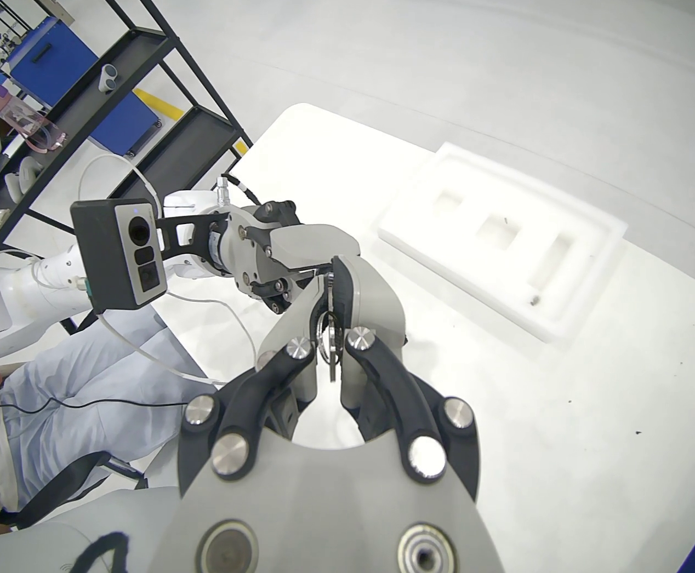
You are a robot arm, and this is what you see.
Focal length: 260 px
The estimated depth of the spot at pixel <547, 168> from the camera is 103.8 centimeters.
Along the optical axis, the spot at pixel <420, 108> is offset behind the spot at pixel <317, 127> by 69.6 centimeters.
The camera depth at the spot at pixel <288, 126> is 59.9 centimeters.
The z-distance from the camera to the spot at pixel <303, 182> is 54.4 centimeters.
The spot at pixel <547, 168> and the spot at pixel <303, 182> sit about 108.6 centimeters from each other.
The estimated depth of the spot at pixel <528, 36> from the camera is 124.9 centimeters.
The spot at pixel <538, 183> is at a depth of 40.1 centimeters.
